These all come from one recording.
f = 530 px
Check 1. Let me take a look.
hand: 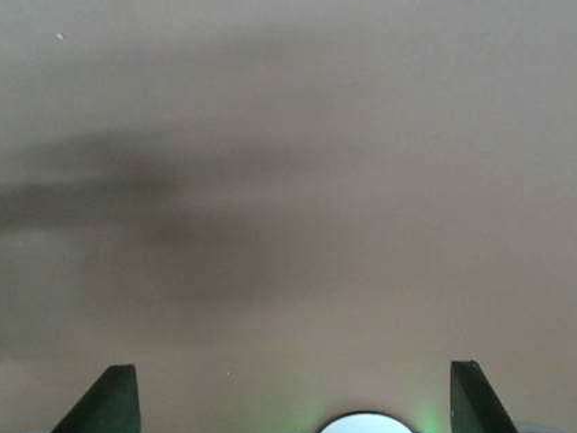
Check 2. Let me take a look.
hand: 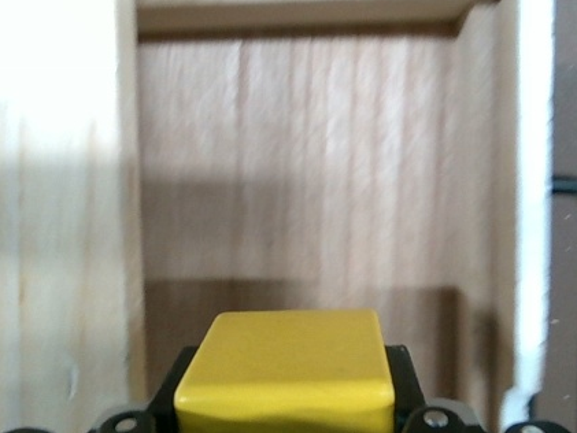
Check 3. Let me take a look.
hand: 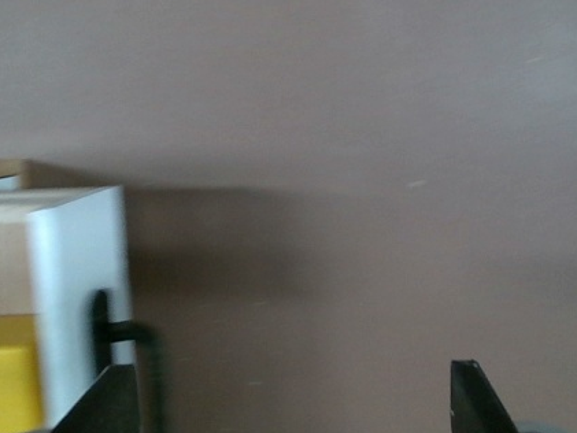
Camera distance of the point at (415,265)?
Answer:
0.430 m.
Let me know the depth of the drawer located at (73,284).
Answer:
0.285 m.
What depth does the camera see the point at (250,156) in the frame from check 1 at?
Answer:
0.580 m.
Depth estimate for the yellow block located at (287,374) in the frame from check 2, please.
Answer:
0.125 m.
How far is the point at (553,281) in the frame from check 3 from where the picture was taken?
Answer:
0.419 m.
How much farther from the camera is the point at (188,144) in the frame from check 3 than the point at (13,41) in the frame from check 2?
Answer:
0.271 m.
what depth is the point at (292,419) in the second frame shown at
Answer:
0.116 m.
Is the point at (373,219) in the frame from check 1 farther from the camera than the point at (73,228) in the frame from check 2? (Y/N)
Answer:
Y.
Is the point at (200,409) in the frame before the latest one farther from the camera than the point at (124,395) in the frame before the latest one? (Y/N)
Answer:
N.
